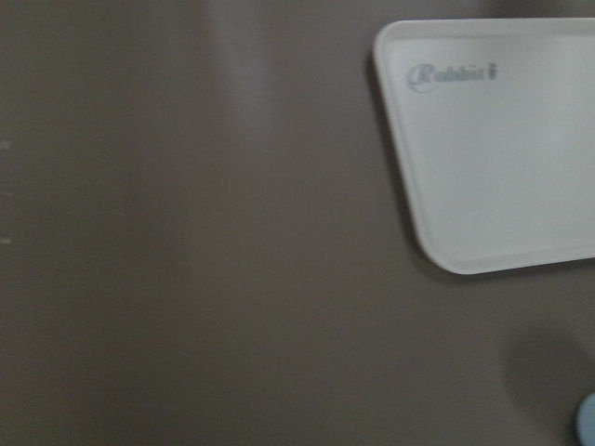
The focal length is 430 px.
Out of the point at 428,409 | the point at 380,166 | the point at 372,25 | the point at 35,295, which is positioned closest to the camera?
the point at 35,295

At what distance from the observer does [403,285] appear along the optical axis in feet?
1.10

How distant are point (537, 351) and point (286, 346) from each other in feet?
0.65

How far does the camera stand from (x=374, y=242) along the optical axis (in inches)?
13.37

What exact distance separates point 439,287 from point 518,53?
0.23 metres

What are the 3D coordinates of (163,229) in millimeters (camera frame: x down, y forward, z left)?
(3, 319, 99)

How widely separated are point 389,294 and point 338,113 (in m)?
0.15

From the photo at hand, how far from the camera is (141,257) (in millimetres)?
312

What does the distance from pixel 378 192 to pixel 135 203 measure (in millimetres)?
188

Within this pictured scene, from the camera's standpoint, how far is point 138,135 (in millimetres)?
331

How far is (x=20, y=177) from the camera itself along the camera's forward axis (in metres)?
0.31

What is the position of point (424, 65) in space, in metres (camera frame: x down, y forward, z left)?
(-0.141, 0.380, -0.111)

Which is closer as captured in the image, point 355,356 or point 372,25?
point 355,356

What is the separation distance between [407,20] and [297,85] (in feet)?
0.40

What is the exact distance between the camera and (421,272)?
0.34m

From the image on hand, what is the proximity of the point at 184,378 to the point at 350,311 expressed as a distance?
0.13m

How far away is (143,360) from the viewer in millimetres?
298

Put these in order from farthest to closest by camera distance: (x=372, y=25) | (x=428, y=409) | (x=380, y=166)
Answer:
(x=372, y=25) > (x=380, y=166) > (x=428, y=409)

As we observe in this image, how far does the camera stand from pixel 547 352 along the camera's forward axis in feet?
1.12

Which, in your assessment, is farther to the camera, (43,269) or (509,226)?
(509,226)

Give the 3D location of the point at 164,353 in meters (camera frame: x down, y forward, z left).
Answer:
(0.089, 0.300, 0.093)

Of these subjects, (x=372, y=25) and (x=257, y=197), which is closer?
(x=257, y=197)

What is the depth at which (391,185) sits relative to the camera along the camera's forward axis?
352 millimetres
